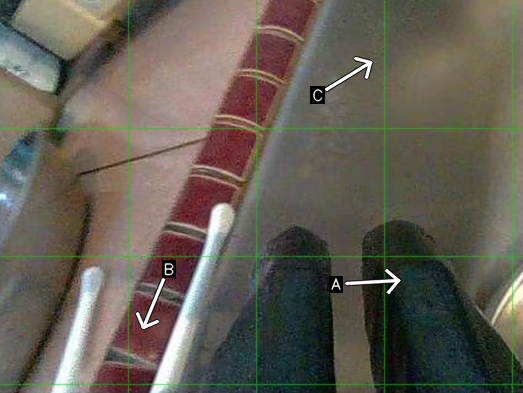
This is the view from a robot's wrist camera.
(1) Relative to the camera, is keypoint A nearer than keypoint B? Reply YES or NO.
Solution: YES
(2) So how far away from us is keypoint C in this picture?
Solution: Keypoint C lies at roughly 0.193 metres from the camera.
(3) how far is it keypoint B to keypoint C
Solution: Going straight from keypoint B to keypoint C covers 0.129 metres.
